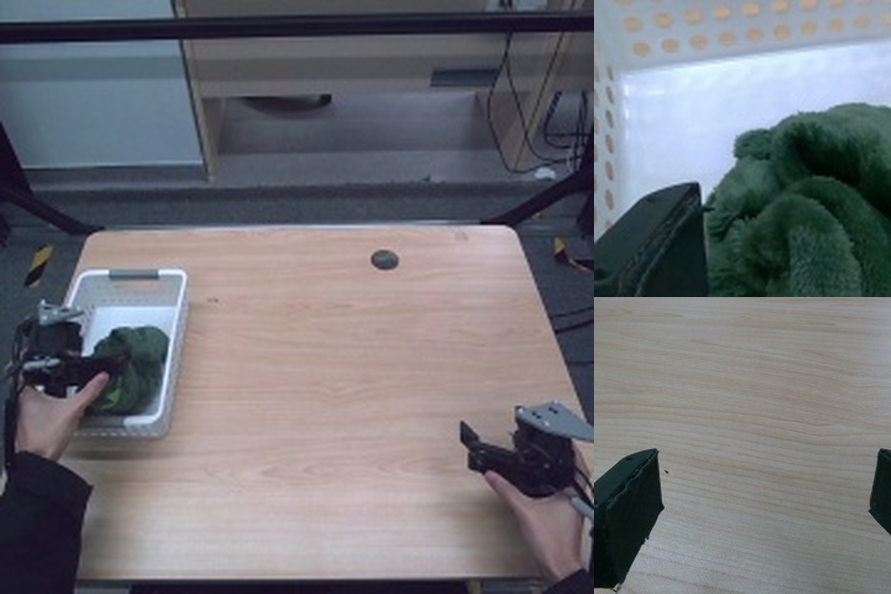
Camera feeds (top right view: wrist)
**Question:** If I'm looking through this camera, how far away is the crumpled dark green fleece cloth at (853, 288), in centimeters? Round it. Digits only.
**Answer:** 10

**Question:** For this image, is the camera closer to pixel (786, 174) or not, when compared with pixel (773, 206)? (Y/N)
**Answer:** N

**Question:** So how much further back is pixel (706, 160) than pixel (857, 284), then, in centimeters? Round it. Digits only.
**Answer:** 13

**Question:** Nearer to camera: pixel (764, 192), or pixel (656, 44)?
**Answer:** pixel (764, 192)

**Question:** How far away from the viewer does pixel (741, 44) sit, in centimeters? Round it. Digits only.
**Answer:** 26

**Question:** how far is the crumpled dark green fleece cloth at (853, 288) from pixel (706, 160) in real life
(in centimeters) Round it. Digits only.
**Answer:** 14

